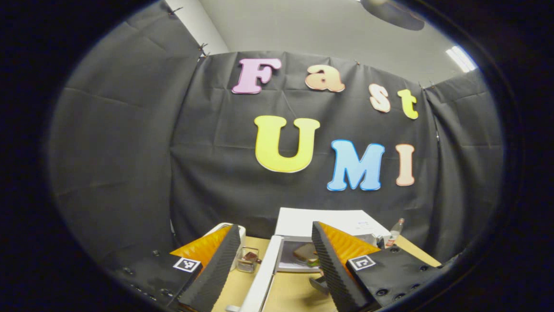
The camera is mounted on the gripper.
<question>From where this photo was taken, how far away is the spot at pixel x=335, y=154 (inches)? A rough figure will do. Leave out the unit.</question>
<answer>31</answer>
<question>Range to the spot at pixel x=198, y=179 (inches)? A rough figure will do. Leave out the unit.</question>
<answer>29</answer>
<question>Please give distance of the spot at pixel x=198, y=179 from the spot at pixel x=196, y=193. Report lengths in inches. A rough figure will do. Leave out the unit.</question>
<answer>4</answer>
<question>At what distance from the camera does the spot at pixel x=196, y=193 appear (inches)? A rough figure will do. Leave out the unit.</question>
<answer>30</answer>
